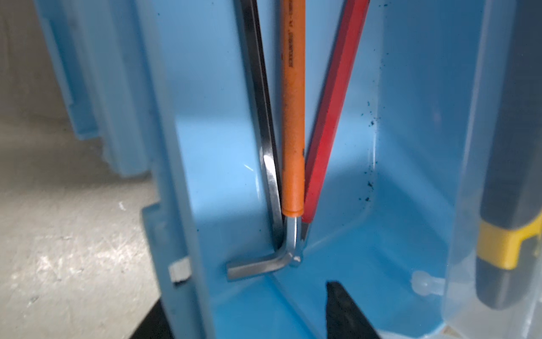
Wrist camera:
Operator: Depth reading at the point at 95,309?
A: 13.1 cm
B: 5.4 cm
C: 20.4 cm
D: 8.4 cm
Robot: A: 13.1 cm
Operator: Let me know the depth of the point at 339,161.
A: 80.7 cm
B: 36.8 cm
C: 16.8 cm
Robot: C: 16.8 cm
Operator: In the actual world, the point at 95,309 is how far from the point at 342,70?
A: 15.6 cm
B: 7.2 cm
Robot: A: 15.6 cm
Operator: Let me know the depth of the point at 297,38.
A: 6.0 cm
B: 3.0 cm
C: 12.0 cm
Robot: C: 12.0 cm
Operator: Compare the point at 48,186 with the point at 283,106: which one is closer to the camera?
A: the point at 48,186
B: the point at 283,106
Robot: A: the point at 48,186
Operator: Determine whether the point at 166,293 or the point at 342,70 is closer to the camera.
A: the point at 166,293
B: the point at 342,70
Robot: A: the point at 166,293
